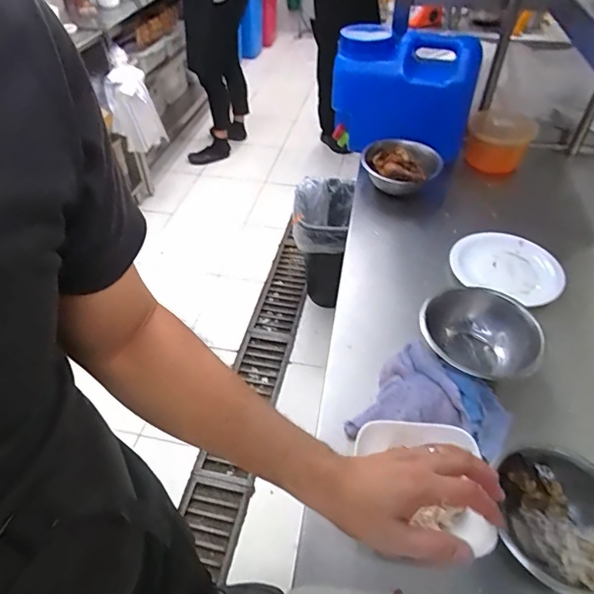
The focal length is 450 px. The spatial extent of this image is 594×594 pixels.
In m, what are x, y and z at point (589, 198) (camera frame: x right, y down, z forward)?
(0.656, -0.220, 1.005)

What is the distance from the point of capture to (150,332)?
42.5cm

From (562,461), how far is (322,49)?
213.2cm

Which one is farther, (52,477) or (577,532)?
(577,532)

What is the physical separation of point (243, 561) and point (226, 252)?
1.47 meters

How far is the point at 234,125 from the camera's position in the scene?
2.69 metres

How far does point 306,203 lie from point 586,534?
144.0 cm

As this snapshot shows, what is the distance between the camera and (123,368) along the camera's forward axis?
1.400 ft

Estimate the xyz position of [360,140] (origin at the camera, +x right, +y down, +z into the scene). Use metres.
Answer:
(0.146, -0.360, 1.031)

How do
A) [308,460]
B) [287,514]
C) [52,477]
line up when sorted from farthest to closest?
[287,514], [308,460], [52,477]

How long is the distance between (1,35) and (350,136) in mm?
909

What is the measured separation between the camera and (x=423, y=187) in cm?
93.4

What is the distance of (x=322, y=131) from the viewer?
2.64 metres

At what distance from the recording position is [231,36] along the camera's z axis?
7.203ft

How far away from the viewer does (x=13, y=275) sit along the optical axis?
0.778 feet

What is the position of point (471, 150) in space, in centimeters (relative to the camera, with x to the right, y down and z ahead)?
(39.2, -32.9, 100.6)

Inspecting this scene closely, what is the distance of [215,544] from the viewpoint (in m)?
1.30

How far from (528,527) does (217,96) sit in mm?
2460

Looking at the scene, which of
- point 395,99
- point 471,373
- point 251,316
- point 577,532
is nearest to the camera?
point 577,532

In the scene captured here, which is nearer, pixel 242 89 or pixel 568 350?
pixel 568 350

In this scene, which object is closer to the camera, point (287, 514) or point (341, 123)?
point (341, 123)

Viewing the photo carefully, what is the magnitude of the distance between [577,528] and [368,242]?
0.58 m

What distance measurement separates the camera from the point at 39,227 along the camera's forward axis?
0.796 ft
